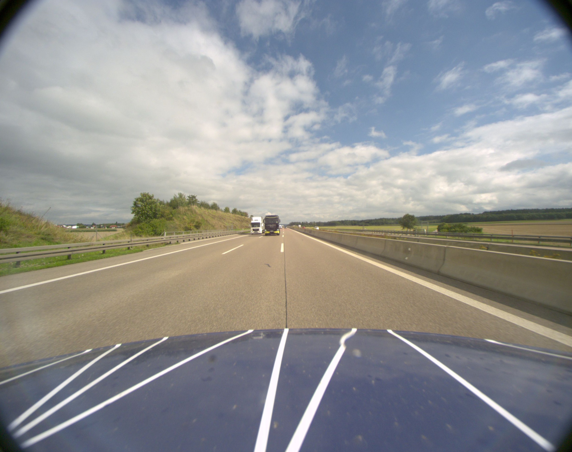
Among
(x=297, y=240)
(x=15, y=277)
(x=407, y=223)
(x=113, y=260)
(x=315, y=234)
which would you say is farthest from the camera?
(x=407, y=223)

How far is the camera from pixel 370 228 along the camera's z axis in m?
55.9

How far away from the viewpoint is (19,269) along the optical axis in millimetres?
8452

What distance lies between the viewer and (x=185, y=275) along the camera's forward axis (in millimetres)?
7288

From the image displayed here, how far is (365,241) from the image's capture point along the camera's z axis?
11.6 m

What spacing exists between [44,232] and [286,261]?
17.3m

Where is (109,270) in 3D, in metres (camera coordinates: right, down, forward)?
(-8.02, 1.89, 9.06)

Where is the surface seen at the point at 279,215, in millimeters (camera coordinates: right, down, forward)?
(-1395, -2187, 35143)

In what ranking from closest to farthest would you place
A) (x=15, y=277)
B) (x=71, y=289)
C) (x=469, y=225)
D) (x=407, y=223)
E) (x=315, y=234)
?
(x=71, y=289), (x=15, y=277), (x=315, y=234), (x=469, y=225), (x=407, y=223)

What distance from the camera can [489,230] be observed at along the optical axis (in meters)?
70.4

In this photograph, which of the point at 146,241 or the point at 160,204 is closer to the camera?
the point at 146,241

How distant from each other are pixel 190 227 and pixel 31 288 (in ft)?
138

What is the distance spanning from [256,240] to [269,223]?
1097cm

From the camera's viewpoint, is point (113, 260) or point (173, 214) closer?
point (113, 260)

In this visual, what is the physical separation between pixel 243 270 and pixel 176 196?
212 ft

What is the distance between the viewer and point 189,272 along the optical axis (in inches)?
303

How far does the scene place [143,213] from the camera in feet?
150

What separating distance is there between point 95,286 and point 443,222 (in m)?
95.6

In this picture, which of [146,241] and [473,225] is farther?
[473,225]

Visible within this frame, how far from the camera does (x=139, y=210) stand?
42962 millimetres

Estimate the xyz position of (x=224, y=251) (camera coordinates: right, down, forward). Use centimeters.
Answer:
(-451, 165, 1448)

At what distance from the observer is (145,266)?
9.34 meters

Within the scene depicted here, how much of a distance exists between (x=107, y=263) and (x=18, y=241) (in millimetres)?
6777
